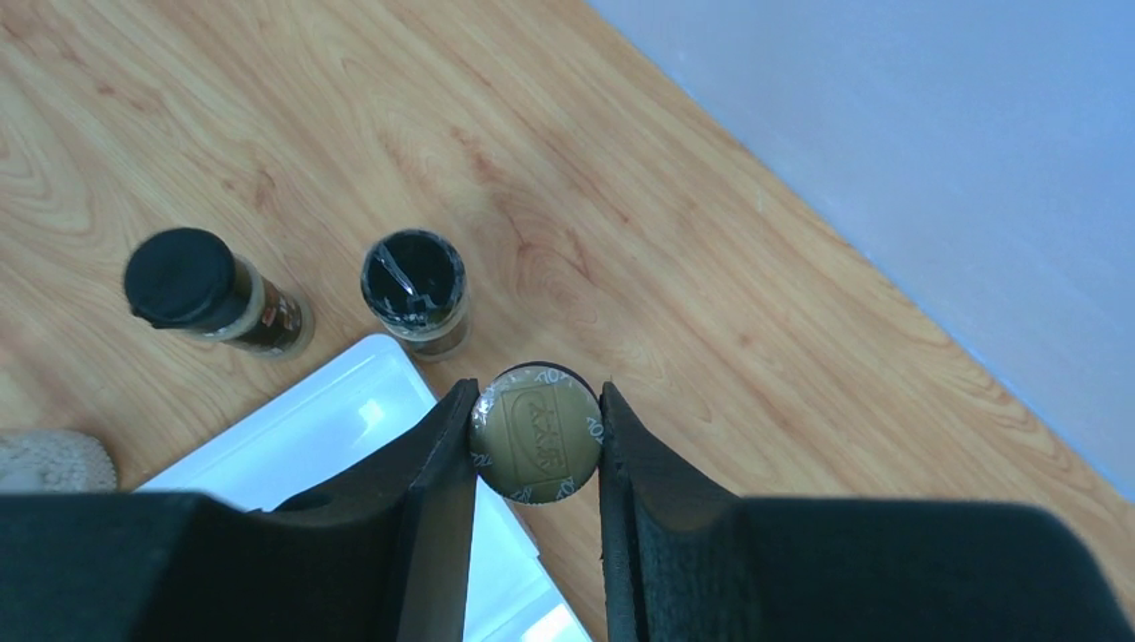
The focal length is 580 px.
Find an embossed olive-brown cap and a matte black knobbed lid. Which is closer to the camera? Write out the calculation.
Embossed olive-brown cap: pixel (537, 420), depth ≈ 11.3 cm
Matte black knobbed lid: pixel (178, 281), depth ≈ 22.1 cm
Compare the depths: 11.3 < 22.1
Closer to the camera: embossed olive-brown cap
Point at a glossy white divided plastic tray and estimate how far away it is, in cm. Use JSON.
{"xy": [360, 401], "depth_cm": 31.6}
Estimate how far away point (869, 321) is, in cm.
35.6
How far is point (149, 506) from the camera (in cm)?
3.4
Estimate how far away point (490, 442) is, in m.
0.100
